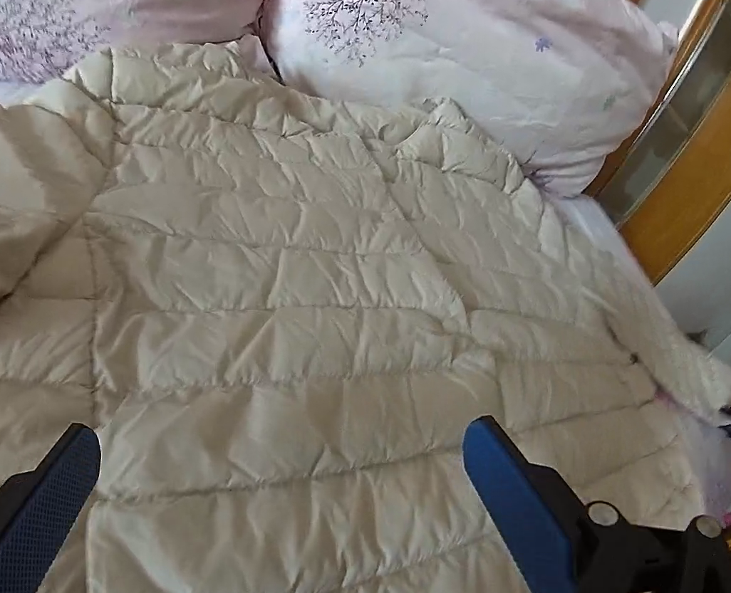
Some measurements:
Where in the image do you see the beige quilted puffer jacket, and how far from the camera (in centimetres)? (x=285, y=334), 19.6 centimeters
